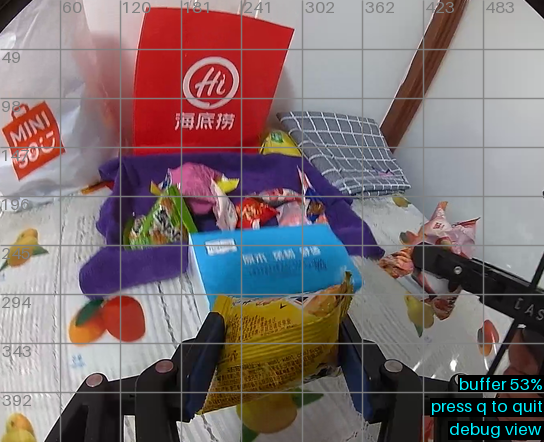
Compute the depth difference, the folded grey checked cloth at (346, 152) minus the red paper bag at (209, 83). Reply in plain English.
Around 22.1cm deeper.
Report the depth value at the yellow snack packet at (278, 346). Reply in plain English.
Estimated at 8.8cm.
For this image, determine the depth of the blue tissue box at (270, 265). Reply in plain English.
About 20.7cm.
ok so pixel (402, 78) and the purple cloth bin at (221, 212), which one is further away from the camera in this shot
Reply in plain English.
Looks like pixel (402, 78).
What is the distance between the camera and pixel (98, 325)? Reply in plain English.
Its depth is about 17.3cm.
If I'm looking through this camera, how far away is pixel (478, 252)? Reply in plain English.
It's roughly 51.4cm from the lens.
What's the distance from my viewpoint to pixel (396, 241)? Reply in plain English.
That's 40.1cm.
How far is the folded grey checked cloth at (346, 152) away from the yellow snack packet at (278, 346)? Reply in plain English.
Estimated: 52.6cm.
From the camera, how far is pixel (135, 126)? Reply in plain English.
The depth is 31.6cm.
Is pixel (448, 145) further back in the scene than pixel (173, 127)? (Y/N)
Y
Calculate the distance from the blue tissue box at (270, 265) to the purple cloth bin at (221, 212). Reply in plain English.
About 8.7cm, straight-line.
